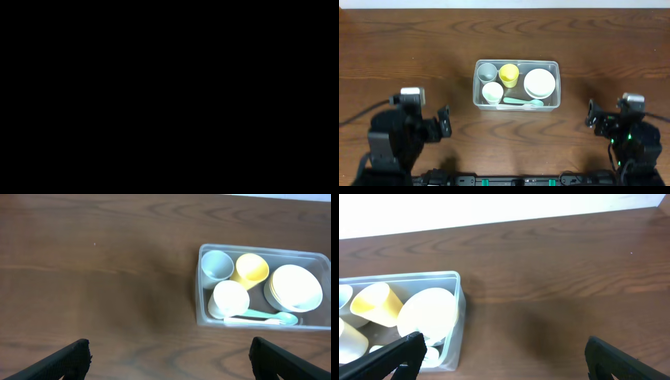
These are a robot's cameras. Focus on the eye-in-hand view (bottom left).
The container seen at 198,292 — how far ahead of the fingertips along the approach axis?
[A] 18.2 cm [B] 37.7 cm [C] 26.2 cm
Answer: [C]
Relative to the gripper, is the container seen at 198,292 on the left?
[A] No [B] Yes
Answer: [A]
